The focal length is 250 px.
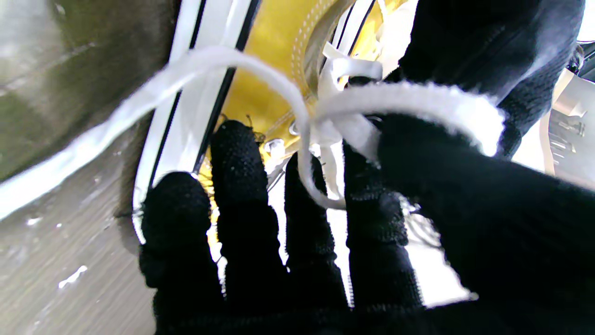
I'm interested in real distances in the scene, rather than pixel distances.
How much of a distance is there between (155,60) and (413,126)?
0.112 metres

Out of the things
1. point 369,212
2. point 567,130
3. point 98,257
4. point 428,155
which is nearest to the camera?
point 428,155

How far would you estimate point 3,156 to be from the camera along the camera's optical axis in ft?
0.261

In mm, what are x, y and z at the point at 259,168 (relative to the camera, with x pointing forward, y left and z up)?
(100, 14, 1)

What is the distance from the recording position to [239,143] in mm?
98

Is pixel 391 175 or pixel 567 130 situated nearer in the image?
pixel 391 175

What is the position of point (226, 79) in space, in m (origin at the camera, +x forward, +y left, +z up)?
(0.113, 0.031, 0.041)

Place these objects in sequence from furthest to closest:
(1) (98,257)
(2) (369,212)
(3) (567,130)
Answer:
(3) (567,130)
(1) (98,257)
(2) (369,212)

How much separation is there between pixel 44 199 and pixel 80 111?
40mm

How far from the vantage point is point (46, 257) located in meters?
0.118

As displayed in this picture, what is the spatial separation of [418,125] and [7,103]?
0.122m

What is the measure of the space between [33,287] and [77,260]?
21 mm

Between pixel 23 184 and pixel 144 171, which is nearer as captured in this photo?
pixel 23 184

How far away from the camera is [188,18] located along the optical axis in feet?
0.359

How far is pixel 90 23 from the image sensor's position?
0.269 ft

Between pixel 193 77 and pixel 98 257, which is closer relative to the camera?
pixel 193 77

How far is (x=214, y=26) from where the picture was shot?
0.107 metres

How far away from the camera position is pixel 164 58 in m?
0.119

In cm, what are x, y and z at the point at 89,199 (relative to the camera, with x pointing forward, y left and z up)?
(12.4, 10.1, -1.4)

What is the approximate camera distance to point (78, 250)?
135 millimetres

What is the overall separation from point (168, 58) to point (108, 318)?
0.223 metres

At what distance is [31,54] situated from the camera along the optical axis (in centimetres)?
7.2

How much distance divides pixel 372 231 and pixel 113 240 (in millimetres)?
159
